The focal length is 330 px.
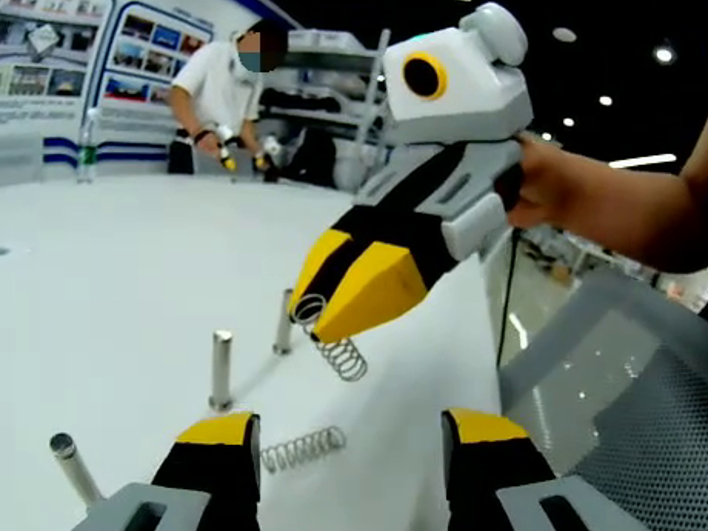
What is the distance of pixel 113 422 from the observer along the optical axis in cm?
14.2

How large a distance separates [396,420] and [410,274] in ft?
0.487

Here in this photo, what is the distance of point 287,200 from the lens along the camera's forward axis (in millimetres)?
1041

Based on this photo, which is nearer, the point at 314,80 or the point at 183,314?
the point at 183,314

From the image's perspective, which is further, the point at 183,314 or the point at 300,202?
the point at 300,202

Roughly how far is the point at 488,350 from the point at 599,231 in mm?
209

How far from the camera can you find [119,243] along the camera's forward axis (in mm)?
390

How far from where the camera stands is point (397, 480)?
16.9 cm

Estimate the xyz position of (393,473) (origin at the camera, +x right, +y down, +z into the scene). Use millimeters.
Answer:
(26, 130, 174)

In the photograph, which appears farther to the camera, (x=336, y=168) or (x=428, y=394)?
(x=336, y=168)

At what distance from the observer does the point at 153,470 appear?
0.415 ft

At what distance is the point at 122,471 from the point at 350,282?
0.531 feet

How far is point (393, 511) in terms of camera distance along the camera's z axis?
14.6 centimetres

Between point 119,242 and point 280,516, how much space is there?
44.0cm

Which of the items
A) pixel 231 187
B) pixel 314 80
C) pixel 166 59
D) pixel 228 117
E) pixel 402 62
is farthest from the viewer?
pixel 314 80

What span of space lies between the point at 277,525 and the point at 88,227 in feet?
1.763

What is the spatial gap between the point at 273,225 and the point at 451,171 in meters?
0.579

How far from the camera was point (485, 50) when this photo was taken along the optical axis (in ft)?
0.430

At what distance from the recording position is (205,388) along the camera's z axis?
204 mm

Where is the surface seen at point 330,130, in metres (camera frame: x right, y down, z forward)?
(-0.180, -1.046, 2.366)

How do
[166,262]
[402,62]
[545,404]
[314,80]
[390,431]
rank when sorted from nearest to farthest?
[402,62] < [390,431] < [545,404] < [166,262] < [314,80]

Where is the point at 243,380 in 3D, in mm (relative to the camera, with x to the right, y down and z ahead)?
(-82, 87, 225)

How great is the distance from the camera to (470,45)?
0.128 m
